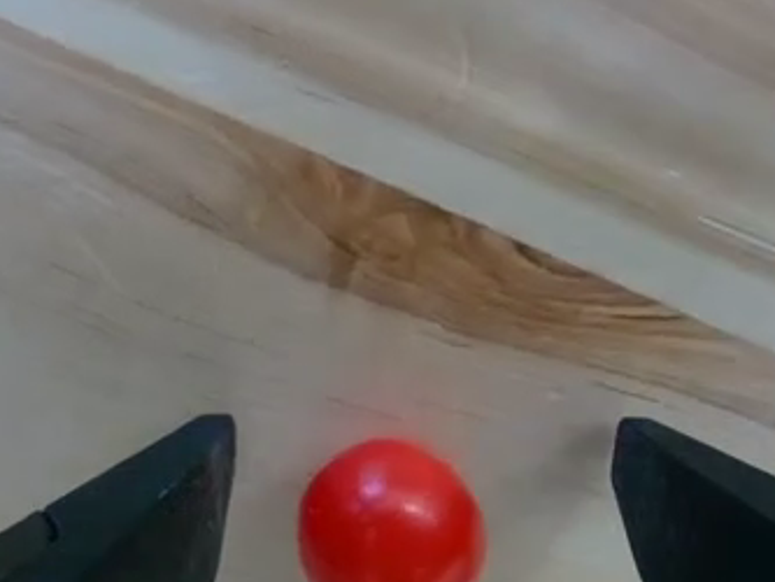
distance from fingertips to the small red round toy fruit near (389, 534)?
Approximately 0.6 inches.
